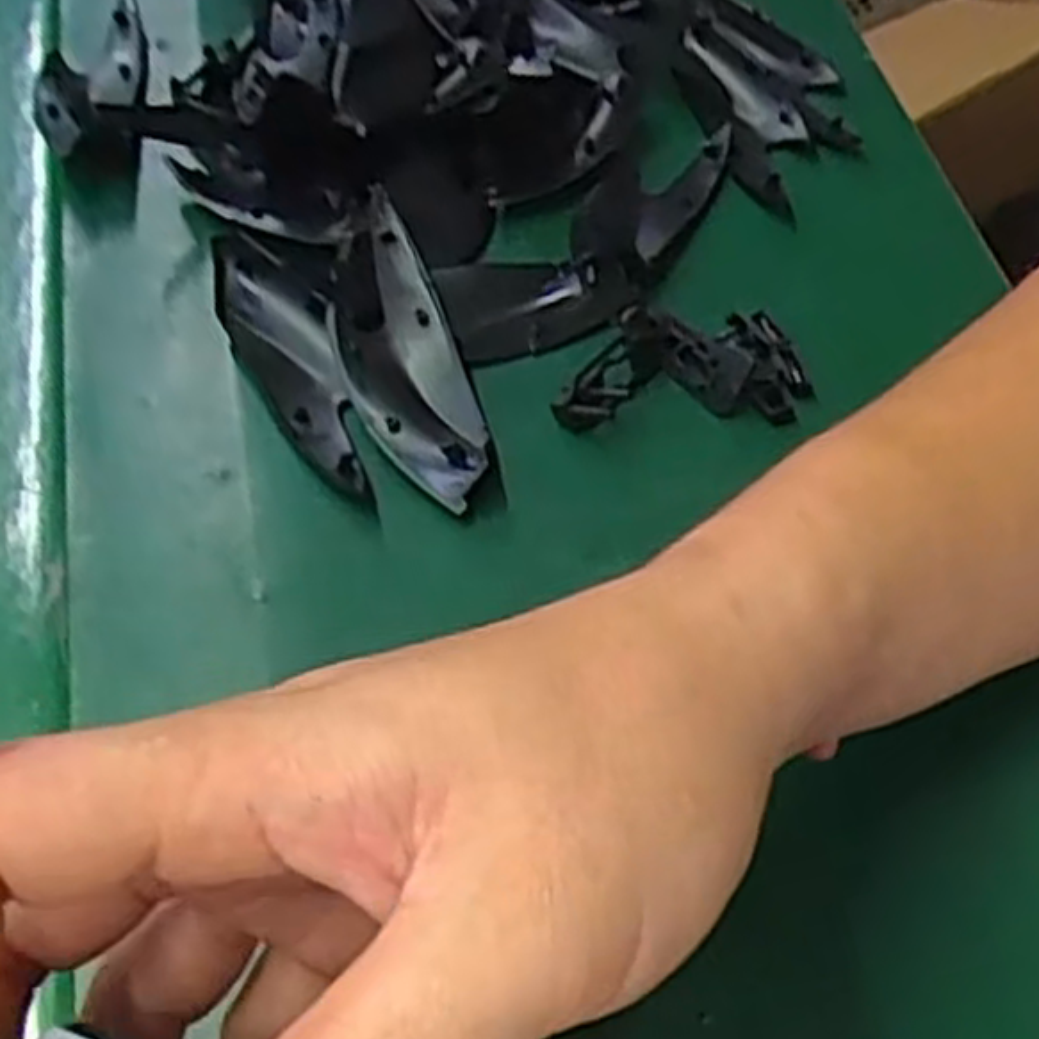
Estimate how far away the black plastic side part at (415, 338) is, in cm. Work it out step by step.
Opposite edges: (352, 238), (461, 517)
Actual size ≈ 8.5 cm
Apparent size = sqrt((461 - 352)^2 + (517 - 238)^2) = 300 px
Focal length ≈ 1290 px
Distance from the camera = focal length * actual size / apparent size = 1290 * 8.5 / 300 = 36.5 cm
